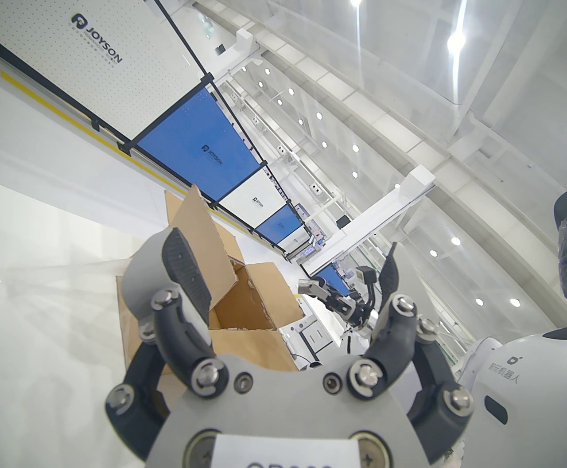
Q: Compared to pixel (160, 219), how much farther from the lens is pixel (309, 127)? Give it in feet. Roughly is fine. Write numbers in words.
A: Twenty-seven feet
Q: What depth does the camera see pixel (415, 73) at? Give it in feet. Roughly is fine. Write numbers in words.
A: Twenty-three feet
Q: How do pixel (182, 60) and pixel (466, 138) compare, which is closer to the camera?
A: Pixel (182, 60)
